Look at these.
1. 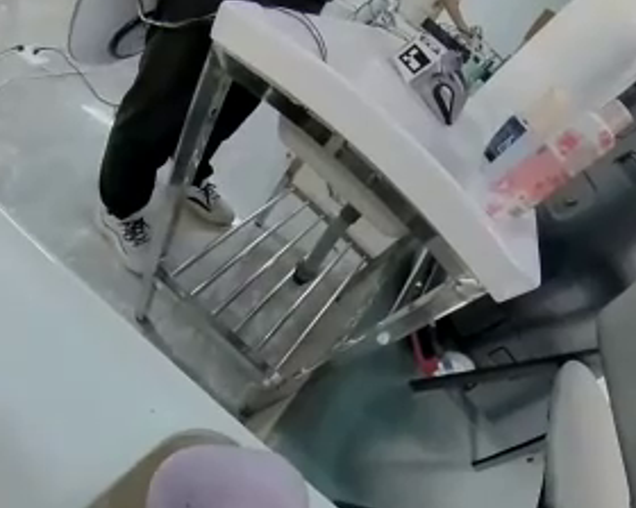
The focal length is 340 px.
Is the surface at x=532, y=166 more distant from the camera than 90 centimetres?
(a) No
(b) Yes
a
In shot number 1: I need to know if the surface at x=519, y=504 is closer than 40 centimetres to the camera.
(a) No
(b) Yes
a
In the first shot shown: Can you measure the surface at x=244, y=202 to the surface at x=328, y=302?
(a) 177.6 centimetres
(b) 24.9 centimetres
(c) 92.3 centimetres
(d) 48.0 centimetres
d
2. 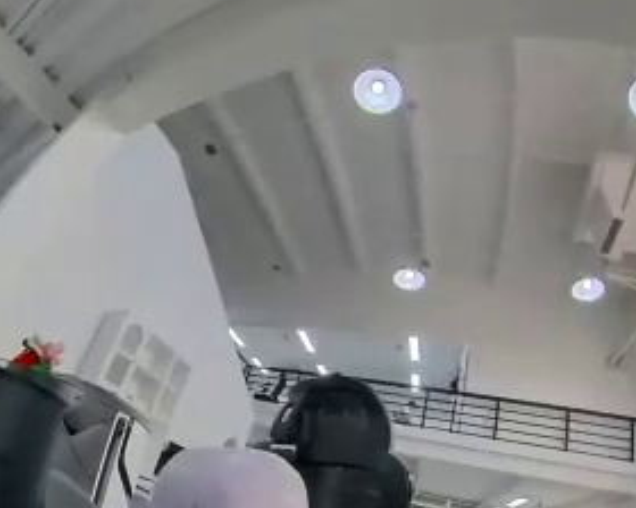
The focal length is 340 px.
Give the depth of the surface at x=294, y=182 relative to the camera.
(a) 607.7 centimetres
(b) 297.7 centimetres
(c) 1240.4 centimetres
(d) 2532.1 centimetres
a
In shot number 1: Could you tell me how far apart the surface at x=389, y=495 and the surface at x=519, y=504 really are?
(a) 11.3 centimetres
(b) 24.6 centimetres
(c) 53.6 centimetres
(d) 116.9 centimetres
c
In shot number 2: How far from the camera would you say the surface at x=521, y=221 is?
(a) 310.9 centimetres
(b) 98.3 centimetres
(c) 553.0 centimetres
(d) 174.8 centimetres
c
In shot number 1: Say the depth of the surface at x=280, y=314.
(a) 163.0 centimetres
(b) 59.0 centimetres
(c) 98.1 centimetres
c
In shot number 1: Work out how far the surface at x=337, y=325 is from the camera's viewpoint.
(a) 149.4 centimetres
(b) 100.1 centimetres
b
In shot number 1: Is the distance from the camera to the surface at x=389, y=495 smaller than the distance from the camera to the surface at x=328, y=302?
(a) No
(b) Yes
b
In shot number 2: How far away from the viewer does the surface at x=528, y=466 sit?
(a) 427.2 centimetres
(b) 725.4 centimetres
a
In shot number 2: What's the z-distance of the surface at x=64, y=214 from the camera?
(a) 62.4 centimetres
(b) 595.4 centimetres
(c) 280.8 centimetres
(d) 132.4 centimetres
d
